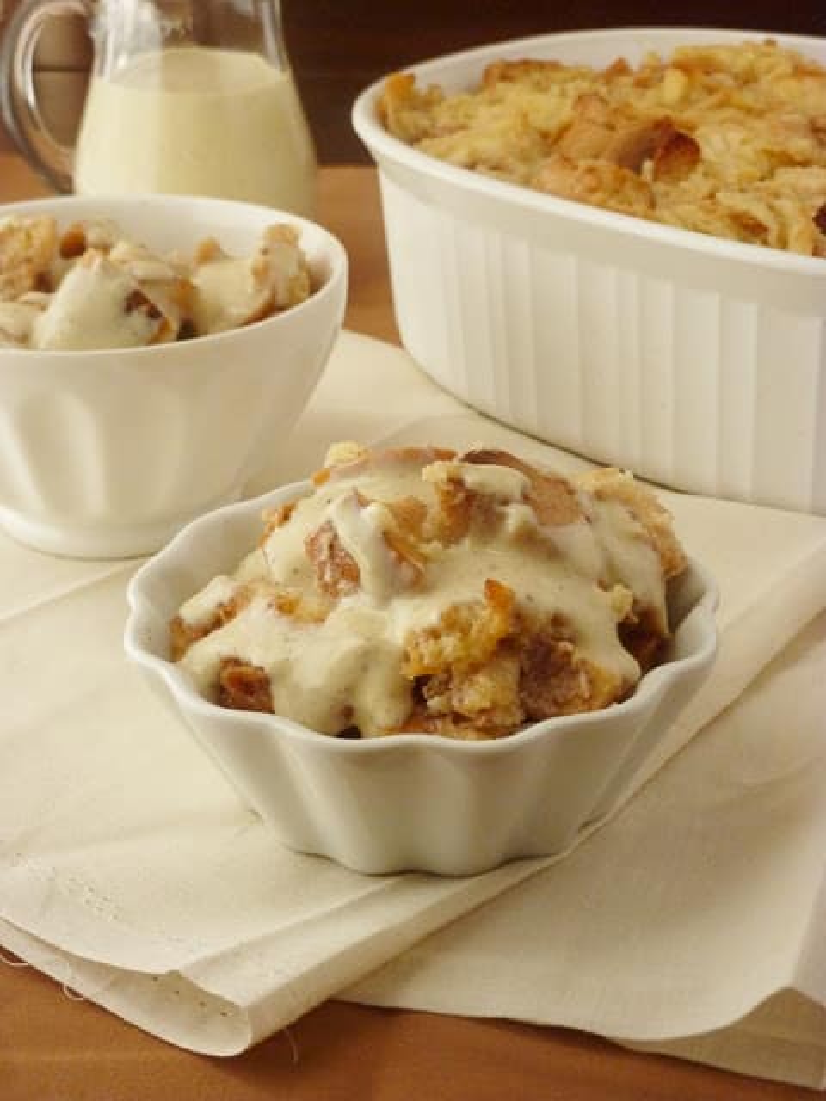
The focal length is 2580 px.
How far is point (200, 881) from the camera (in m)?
0.531
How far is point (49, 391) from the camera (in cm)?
61.9
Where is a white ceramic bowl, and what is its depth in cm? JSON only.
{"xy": [413, 773], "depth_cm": 50.5}
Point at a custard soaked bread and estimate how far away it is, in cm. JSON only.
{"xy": [439, 596], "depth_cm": 51.9}
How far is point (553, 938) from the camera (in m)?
0.513
